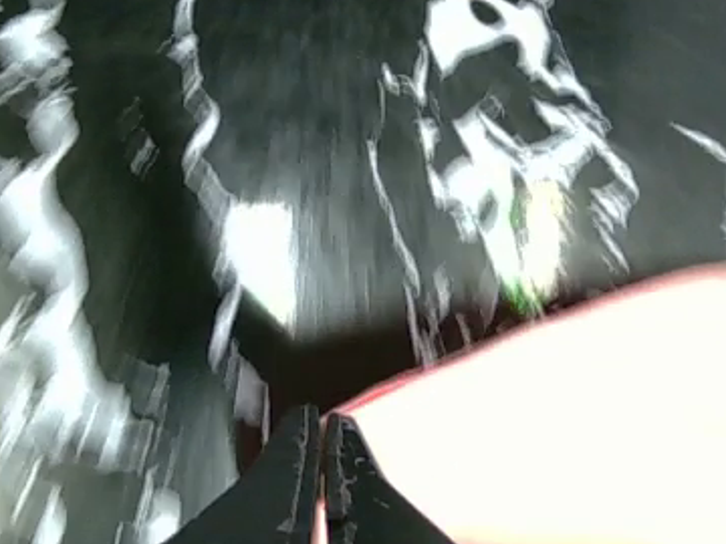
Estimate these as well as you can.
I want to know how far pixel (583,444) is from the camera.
Roughly 8.4 in
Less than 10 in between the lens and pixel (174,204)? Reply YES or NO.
YES
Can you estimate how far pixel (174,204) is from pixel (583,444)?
Roughly 5.0 in
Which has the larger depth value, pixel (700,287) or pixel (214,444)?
Pixel (700,287)
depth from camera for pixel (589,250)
Roughly 7.7 in
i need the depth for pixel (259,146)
Roughly 6.6 in
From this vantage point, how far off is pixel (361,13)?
Roughly 6.6 in
